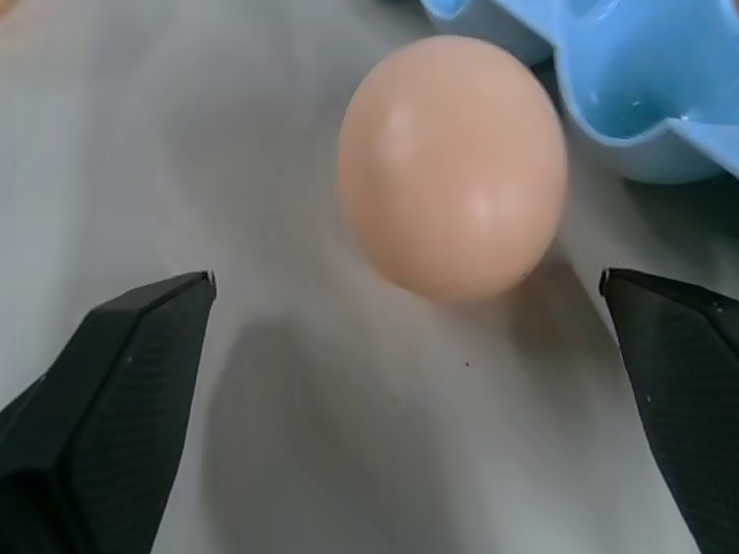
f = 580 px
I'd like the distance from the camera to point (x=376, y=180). 91 mm
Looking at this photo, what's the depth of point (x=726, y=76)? 115 mm
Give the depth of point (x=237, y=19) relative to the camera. 161 mm
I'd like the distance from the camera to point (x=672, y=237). 119 mm
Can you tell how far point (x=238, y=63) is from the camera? 151 mm
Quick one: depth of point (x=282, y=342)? 108 mm
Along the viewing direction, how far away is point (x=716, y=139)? 91 mm
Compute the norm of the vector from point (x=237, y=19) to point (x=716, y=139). 129 mm
